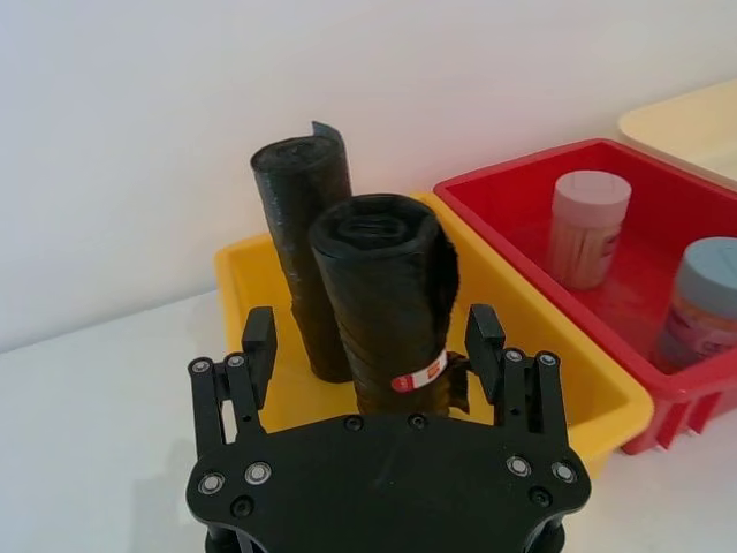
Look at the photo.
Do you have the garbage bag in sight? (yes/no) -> Yes.
